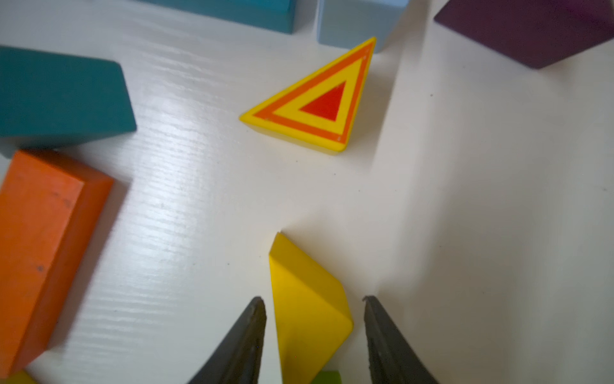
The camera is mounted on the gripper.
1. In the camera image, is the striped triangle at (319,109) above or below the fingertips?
In the camera image, the striped triangle at (319,109) is above the fingertips.
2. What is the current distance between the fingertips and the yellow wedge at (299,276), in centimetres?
Close to 2.2 centimetres.
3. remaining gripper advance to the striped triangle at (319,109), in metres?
I'd say 0.019 metres.
